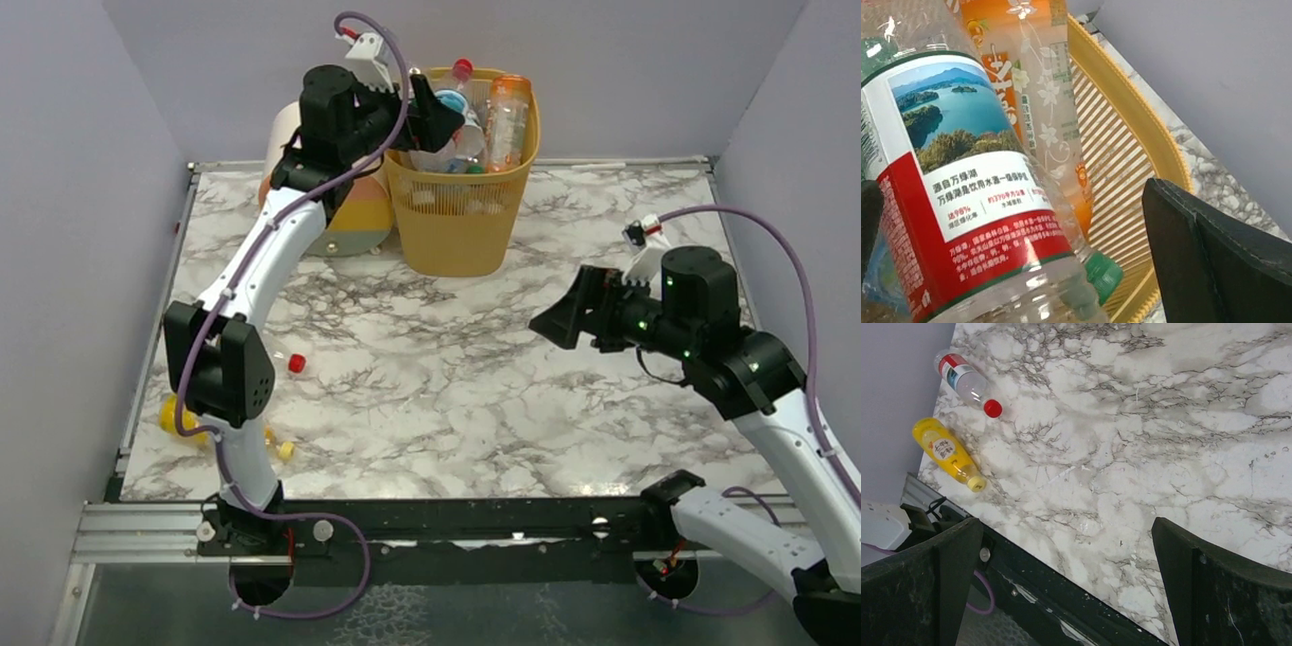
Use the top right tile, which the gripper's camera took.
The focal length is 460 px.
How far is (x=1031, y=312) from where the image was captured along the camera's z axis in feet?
0.481

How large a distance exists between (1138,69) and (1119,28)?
0.279 ft

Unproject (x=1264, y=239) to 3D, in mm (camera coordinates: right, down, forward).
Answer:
(38, 16, 99)

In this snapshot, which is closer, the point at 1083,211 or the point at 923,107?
the point at 923,107

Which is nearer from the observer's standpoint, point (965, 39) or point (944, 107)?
point (944, 107)

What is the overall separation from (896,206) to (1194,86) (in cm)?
72.2

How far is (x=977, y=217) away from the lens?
0.150 meters

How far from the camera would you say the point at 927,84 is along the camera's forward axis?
16.5cm

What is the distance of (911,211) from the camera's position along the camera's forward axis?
0.151 m

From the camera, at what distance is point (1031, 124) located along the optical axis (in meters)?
0.265

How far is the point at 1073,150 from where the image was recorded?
28.1cm

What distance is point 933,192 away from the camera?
5.95 inches

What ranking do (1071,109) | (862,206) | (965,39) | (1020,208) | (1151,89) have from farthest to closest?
(1151,89)
(1071,109)
(965,39)
(1020,208)
(862,206)

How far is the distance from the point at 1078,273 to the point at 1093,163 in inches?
5.80

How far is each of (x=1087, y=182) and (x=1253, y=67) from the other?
0.540 metres

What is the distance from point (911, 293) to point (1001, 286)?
0.032 meters

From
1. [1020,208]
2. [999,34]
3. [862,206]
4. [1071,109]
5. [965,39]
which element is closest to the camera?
[862,206]

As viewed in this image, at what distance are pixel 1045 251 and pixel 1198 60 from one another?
69.6cm

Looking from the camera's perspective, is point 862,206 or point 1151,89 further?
point 1151,89

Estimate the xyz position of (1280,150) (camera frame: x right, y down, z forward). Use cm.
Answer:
(32.3, -1.8, 76.3)

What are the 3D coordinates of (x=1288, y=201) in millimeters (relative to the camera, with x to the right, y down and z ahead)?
(345, 65, 793)

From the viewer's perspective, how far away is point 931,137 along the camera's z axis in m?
0.158

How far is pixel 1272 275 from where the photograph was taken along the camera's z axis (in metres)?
0.079
